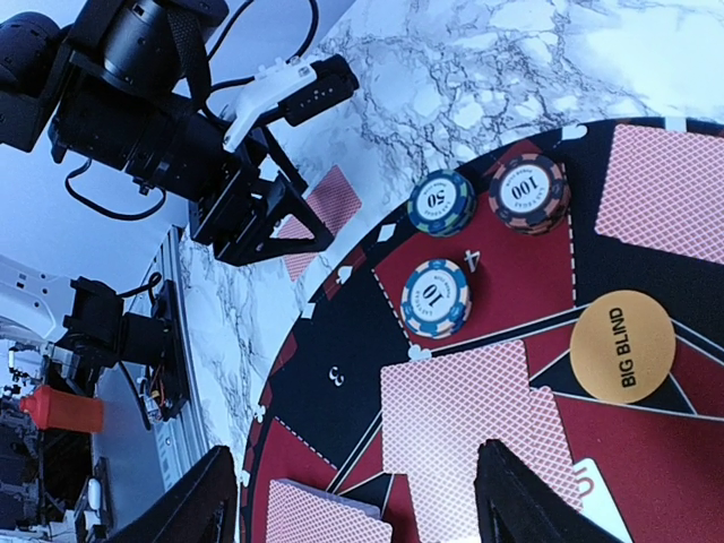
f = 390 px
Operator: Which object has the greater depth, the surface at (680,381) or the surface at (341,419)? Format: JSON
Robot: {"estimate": "surface at (341,419)"}
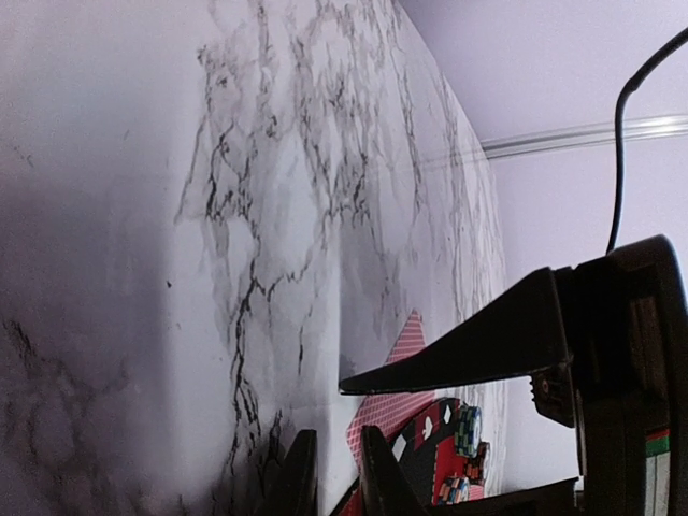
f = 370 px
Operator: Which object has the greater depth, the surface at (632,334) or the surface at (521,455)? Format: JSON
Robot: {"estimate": "surface at (521,455)"}
